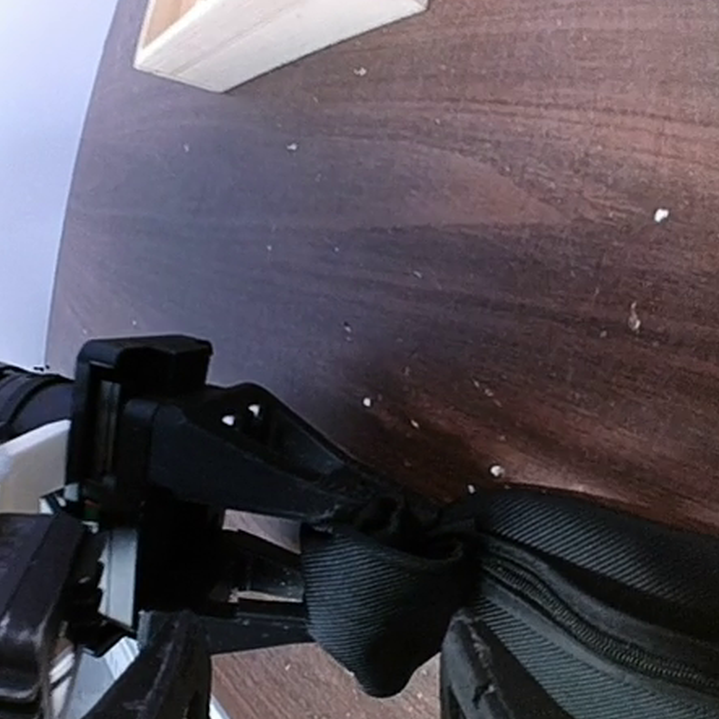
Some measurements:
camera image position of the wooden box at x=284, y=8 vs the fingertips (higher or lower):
higher
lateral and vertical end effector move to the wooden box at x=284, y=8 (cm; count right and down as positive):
(-1, -13)
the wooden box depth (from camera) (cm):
18
